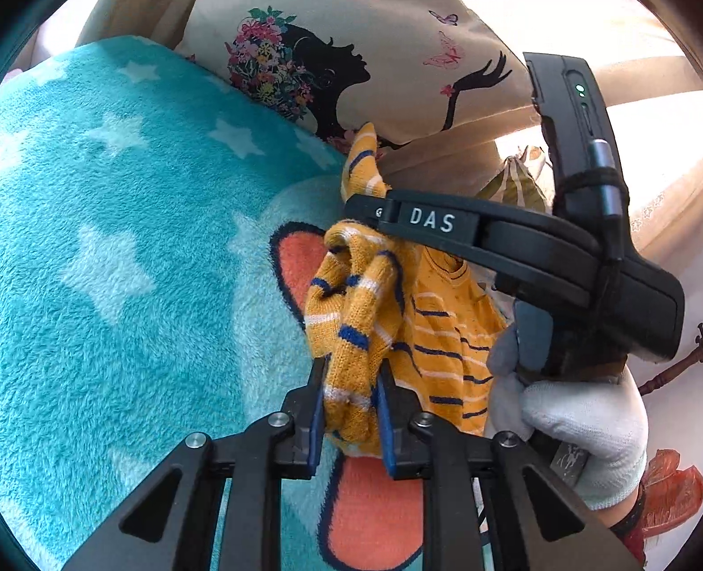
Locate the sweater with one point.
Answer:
[354, 316]

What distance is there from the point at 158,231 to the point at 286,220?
0.341 feet

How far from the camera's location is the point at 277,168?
9.20 inches

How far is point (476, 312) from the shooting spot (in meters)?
0.373

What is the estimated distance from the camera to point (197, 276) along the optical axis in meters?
0.139

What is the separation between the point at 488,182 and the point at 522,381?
0.346 m

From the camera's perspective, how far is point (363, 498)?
13.8cm

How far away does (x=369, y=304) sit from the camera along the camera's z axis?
0.353 ft

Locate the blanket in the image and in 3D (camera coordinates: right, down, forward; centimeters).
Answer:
(131, 263), at (-11.8, -1.3, 11.1)

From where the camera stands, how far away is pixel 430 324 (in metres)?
0.236

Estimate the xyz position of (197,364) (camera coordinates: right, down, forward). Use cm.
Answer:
(-7.8, 3.9, 11.8)

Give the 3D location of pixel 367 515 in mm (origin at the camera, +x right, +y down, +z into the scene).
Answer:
(10, 149, 132)

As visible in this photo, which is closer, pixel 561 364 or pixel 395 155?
pixel 561 364

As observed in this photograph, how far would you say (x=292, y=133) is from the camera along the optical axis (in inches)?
10.92

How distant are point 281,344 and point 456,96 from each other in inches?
10.90

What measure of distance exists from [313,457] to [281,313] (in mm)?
112

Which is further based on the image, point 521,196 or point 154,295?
point 521,196

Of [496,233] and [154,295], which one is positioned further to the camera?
[154,295]

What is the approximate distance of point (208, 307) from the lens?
136 mm
